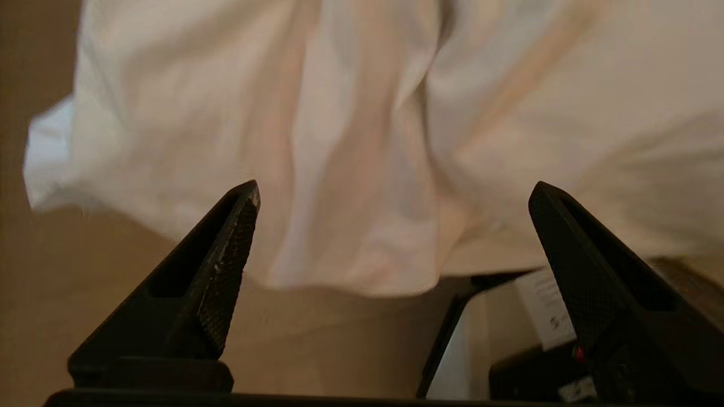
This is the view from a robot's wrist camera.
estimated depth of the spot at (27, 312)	0.743 m
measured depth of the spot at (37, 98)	0.851 m
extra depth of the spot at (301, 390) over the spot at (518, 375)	0.271 m
